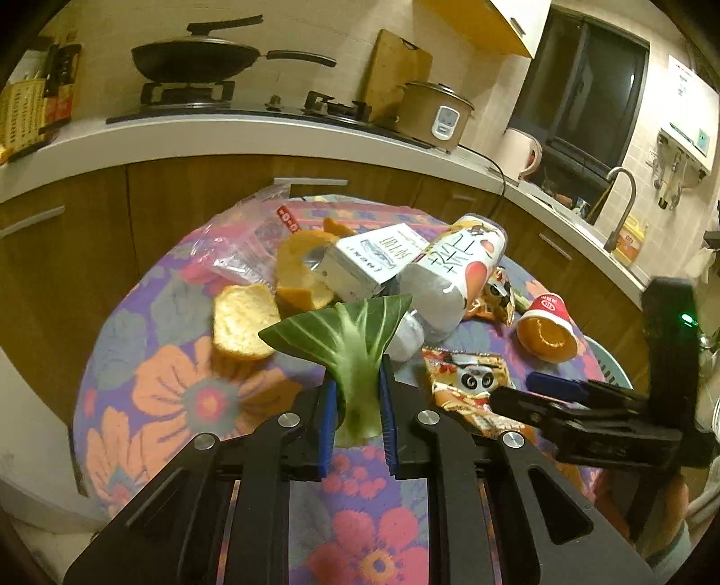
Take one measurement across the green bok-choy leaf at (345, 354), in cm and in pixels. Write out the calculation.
Real size ≈ 5.9 cm
Opposite edges: (332, 306), (369, 438)
Size in pixels = √((369 − 332)² + (438 − 306)²) = 137 px
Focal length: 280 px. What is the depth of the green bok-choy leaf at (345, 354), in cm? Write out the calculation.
Depth = focal length × real size / size in pixels = 280 × 5.9 / 137 = 12.1 cm
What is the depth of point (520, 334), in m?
0.270
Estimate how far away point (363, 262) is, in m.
0.217
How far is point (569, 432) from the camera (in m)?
0.090
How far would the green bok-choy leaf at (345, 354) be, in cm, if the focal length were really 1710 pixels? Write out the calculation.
Depth = focal length × real size / size in pixels = 1710 × 5.9 / 137 = 73.6 cm
